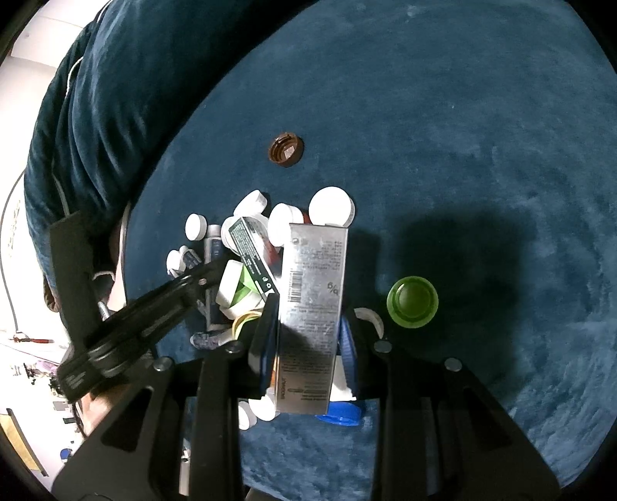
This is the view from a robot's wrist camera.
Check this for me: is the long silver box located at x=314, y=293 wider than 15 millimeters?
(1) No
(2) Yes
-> 2
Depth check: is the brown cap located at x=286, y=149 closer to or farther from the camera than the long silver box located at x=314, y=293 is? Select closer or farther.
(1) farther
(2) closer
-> 1
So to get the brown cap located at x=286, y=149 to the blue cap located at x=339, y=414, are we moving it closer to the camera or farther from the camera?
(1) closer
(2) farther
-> 1
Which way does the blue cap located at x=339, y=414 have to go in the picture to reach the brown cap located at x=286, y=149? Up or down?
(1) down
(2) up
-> 2
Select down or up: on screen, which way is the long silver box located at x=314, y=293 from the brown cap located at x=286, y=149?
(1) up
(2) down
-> 2
